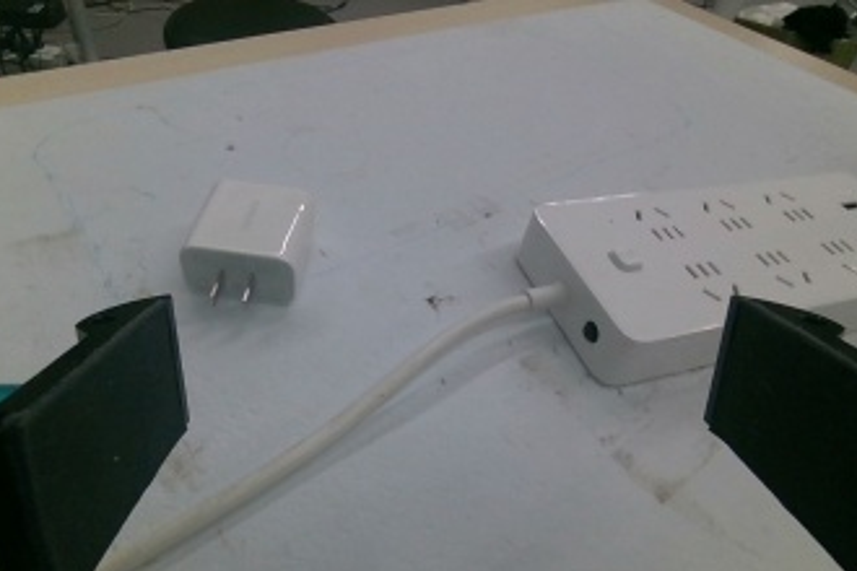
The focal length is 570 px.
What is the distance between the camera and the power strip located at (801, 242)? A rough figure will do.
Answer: The power strip located at (801, 242) is at a depth of 27 cm.
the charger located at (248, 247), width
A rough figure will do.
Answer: Measured across, the charger located at (248, 247) comes to 5 cm.
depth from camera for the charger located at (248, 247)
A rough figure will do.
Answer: From the viewpoint of this photo, the charger located at (248, 247) is 22 cm away.
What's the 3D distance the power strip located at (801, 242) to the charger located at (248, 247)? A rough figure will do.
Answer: In the real scene, the power strip located at (801, 242) and the charger located at (248, 247) are separated by 26 cm, point to point.
